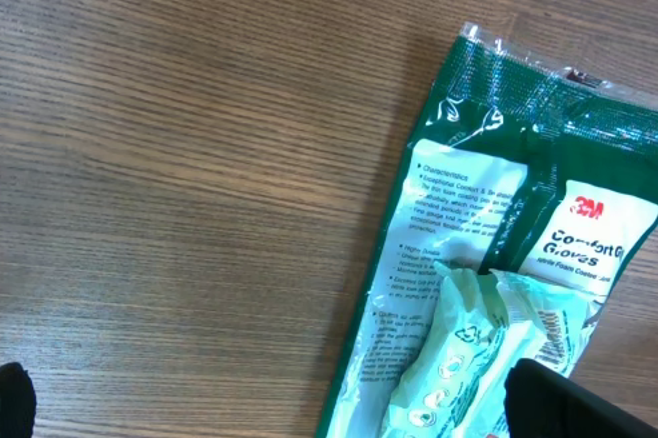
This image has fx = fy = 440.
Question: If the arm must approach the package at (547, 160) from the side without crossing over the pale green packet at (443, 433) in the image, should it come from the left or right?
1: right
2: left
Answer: 1

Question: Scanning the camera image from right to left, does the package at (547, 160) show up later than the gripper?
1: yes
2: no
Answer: 2

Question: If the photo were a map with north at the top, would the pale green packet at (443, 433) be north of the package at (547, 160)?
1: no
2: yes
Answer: 1

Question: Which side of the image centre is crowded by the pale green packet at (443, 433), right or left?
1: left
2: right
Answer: 2

